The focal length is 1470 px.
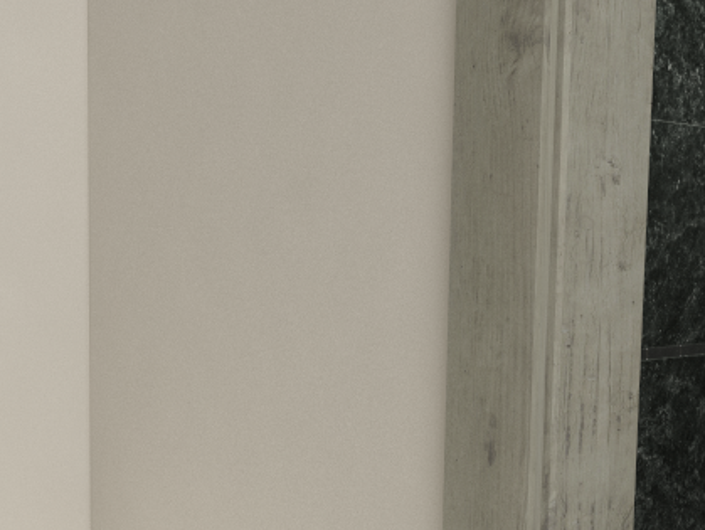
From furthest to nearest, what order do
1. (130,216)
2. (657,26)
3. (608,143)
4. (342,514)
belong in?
1. (657,26)
2. (130,216)
3. (342,514)
4. (608,143)

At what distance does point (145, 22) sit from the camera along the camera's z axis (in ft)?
7.41

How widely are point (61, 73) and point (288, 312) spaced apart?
65cm

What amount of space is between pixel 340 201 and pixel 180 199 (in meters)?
0.40

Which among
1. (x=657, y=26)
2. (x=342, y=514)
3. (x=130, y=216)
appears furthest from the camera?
(x=657, y=26)

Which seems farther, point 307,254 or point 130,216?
point 130,216

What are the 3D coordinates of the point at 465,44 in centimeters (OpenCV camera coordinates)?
(12, -24, 163)

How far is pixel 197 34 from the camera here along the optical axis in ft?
7.00

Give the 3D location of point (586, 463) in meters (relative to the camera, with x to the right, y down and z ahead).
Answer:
(0.25, 0.21, 1.55)

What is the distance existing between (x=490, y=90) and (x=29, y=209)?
98 centimetres

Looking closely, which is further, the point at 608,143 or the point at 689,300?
the point at 689,300

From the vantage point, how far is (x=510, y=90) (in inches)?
61.7

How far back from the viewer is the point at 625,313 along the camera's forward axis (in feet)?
5.27

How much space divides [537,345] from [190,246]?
753 millimetres

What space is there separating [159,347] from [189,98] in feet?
1.20

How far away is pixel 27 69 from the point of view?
7.69ft

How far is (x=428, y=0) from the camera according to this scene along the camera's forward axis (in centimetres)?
171

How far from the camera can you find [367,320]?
1.81 metres

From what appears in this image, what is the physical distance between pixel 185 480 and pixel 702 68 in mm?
1965

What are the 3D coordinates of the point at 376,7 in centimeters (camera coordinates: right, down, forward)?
(3, -30, 179)

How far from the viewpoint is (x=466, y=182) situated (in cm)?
163

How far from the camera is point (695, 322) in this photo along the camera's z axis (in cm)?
366
